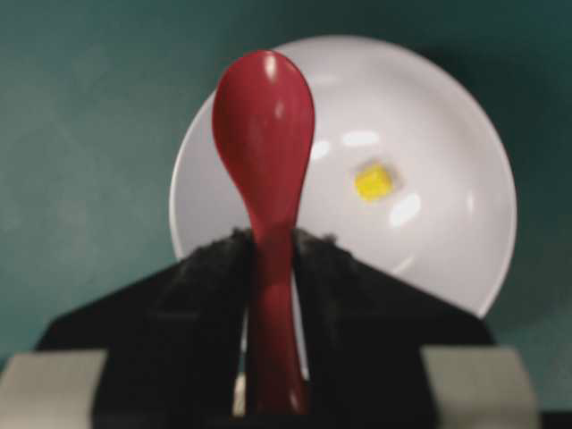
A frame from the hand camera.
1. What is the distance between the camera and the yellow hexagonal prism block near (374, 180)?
29.3 cm
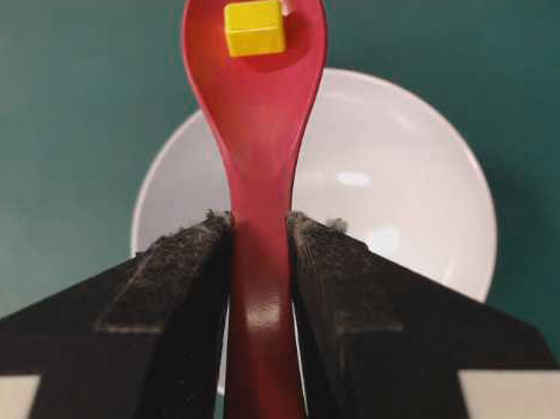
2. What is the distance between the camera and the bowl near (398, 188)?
37.1 cm
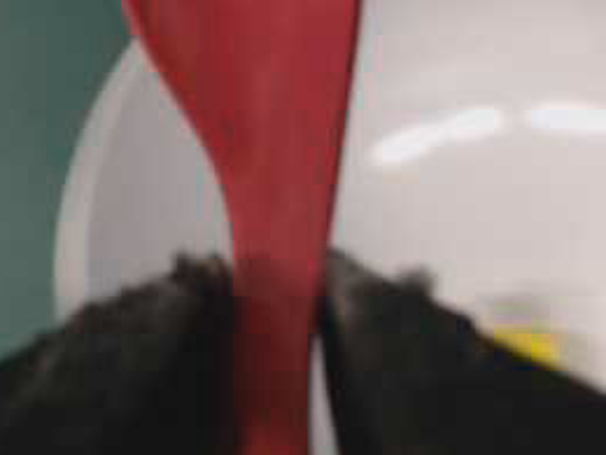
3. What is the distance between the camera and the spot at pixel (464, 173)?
32.6 cm
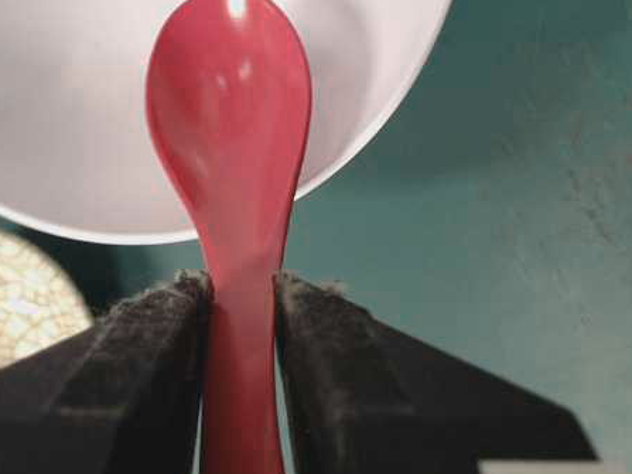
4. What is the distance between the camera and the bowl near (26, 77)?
23.9 cm
